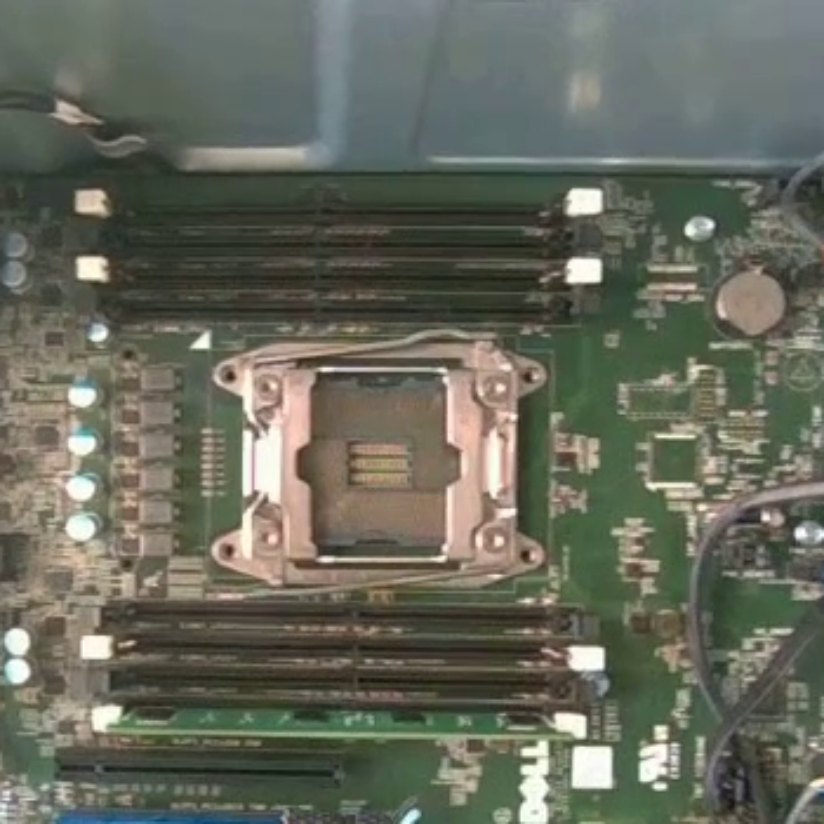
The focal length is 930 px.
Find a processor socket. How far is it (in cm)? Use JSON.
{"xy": [380, 448], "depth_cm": 29.3}
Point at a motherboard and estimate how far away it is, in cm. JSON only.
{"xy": [316, 483], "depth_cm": 29.4}
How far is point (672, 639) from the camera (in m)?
0.293
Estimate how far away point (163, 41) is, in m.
0.219
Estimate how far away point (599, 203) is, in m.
0.277
